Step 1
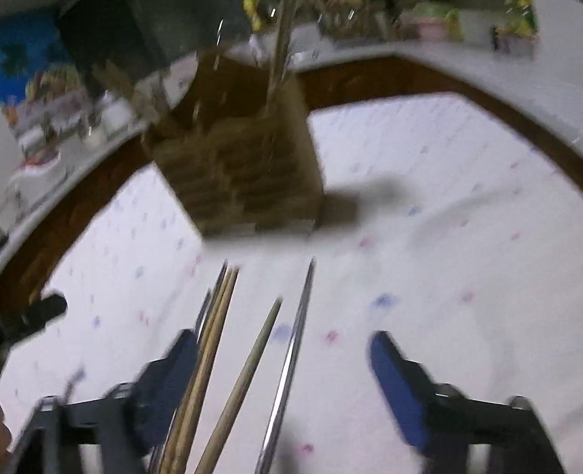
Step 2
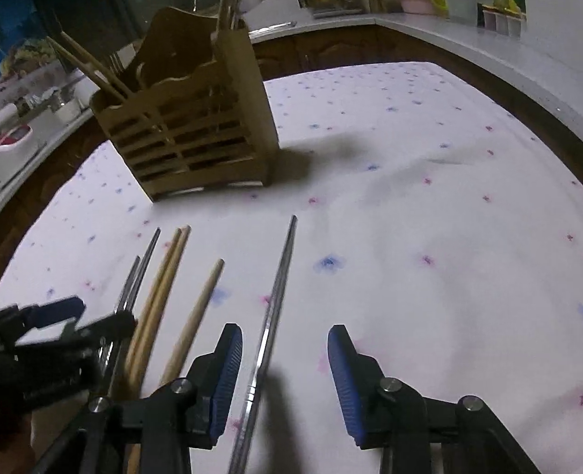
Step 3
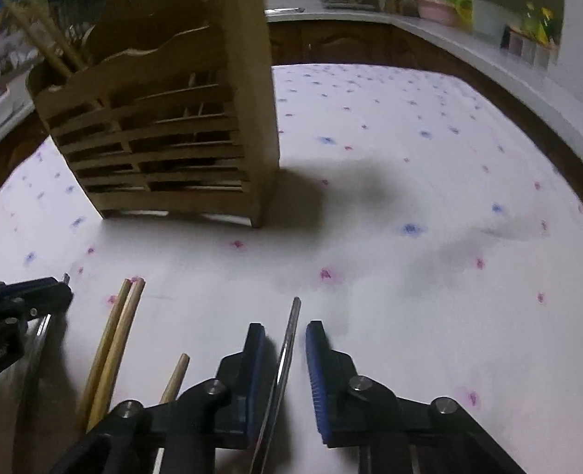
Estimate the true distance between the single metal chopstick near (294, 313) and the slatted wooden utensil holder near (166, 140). 113 mm
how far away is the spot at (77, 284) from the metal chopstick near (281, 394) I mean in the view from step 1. 362 mm
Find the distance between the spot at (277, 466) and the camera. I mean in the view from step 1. 119 mm
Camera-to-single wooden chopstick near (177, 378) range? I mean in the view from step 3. 113 mm
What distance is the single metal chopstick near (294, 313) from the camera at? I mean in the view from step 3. 132 mm
